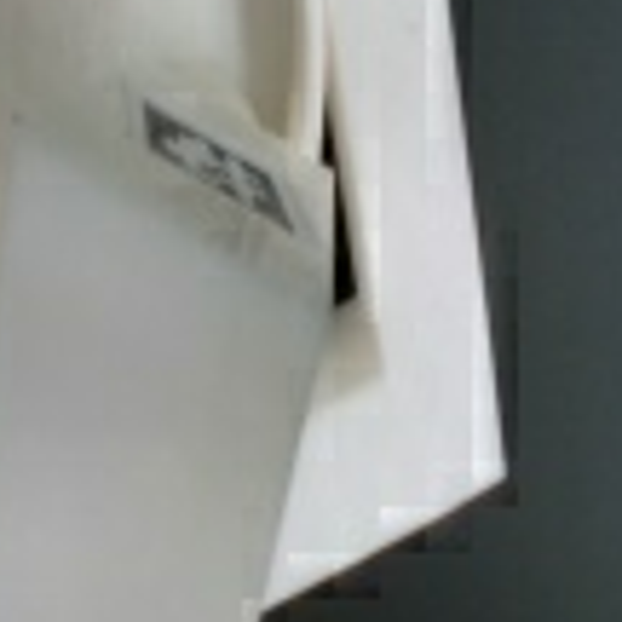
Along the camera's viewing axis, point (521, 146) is 205 mm out.
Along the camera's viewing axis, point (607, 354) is 217 mm out.
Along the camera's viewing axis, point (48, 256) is 94 mm out.
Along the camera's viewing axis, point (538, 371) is 215 mm out.
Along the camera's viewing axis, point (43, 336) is 95 mm out.
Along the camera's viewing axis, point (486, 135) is 204 mm out.
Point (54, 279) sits 94 mm from the camera.
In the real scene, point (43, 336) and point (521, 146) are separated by 135 mm, point to point.
